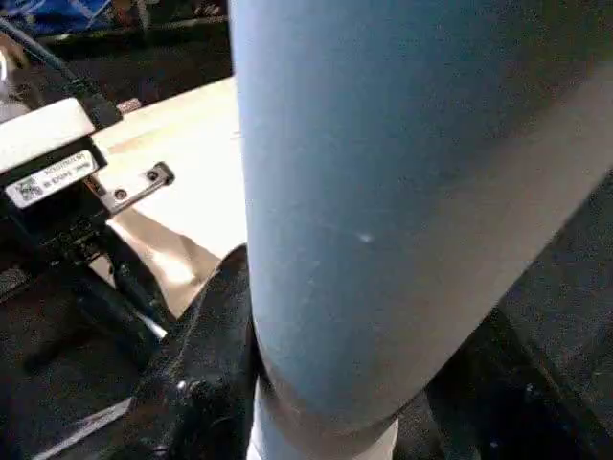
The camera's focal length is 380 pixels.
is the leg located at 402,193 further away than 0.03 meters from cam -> Yes
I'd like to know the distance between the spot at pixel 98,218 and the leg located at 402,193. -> Around 0.198 meters
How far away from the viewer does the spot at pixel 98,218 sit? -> Around 0.200 meters
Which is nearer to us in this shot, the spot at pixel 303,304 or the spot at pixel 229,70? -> The spot at pixel 303,304
